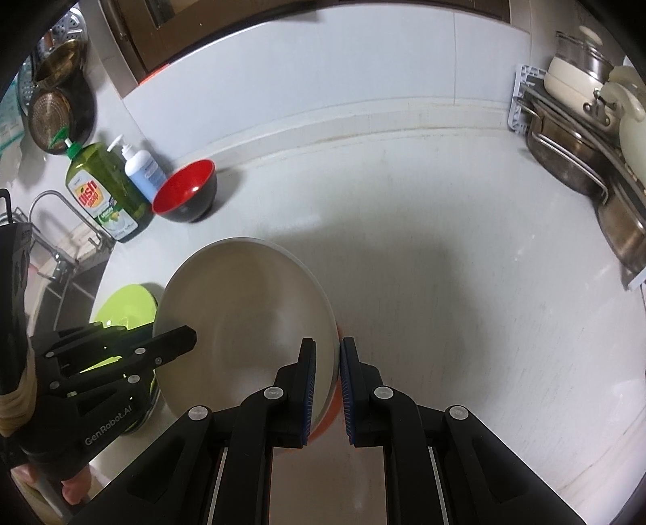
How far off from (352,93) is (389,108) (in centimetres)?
7.1

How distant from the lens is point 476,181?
0.29 m

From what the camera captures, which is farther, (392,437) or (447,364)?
(447,364)

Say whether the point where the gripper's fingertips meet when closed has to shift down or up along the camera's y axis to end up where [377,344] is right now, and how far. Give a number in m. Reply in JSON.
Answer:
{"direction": "down", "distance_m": 0.024}

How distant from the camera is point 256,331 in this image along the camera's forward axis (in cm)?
17.5

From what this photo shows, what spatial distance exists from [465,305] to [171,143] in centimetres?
54.4

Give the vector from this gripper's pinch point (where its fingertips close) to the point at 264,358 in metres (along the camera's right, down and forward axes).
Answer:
(-0.046, 0.022, 0.039)

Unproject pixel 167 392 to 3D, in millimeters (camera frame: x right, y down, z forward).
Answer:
(-103, 74, 124)

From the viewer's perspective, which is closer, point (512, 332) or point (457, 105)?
point (512, 332)

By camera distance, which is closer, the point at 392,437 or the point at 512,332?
the point at 392,437

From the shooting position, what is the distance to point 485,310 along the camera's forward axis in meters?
0.21

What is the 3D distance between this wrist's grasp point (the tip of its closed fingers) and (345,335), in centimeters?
10.1

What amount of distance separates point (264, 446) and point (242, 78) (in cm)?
45.3

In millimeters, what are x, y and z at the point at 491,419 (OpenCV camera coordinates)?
(145, 125, 157)

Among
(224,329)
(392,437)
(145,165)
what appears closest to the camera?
(392,437)

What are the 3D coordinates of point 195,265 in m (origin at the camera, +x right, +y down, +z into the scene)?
(-0.090, -0.008, 0.155)

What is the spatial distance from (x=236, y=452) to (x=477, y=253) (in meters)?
0.28

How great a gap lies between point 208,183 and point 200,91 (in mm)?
185

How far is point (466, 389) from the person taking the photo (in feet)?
0.58

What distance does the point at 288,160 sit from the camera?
1.298 ft

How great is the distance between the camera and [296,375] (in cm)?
8.8

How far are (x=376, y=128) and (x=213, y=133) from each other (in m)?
0.30

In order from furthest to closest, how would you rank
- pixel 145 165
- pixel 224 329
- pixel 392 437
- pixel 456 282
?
pixel 145 165 > pixel 456 282 > pixel 224 329 > pixel 392 437

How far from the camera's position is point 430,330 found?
213mm

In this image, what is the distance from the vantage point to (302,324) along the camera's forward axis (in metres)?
0.17

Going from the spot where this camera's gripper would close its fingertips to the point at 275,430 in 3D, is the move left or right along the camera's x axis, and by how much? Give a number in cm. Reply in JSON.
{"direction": "left", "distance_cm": 1.7}

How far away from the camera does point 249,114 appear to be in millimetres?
351
